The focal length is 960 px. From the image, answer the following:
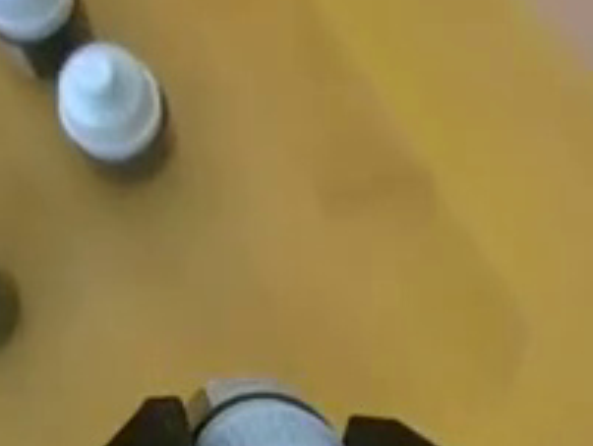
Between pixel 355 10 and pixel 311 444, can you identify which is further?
pixel 355 10

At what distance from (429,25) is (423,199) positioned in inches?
1.43

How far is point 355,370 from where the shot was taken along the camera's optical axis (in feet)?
0.64

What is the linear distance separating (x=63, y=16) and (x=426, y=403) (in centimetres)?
10.3

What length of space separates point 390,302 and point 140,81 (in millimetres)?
72

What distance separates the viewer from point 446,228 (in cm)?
19.9

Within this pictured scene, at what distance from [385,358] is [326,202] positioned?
3.4 cm

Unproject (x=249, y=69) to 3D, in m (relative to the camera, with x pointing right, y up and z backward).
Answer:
(-0.010, 0.031, -0.200)

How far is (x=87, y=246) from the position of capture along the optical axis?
0.19 meters

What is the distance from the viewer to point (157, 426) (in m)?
0.09

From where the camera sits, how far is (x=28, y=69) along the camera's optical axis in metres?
0.20

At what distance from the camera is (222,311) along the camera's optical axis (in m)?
0.19

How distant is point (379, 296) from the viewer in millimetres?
196

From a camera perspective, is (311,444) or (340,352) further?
(340,352)

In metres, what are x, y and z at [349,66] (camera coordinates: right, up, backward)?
(0.010, 0.032, -0.202)

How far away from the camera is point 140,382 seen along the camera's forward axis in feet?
0.62

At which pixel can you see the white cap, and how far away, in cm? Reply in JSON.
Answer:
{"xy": [269, 444], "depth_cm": 9.1}
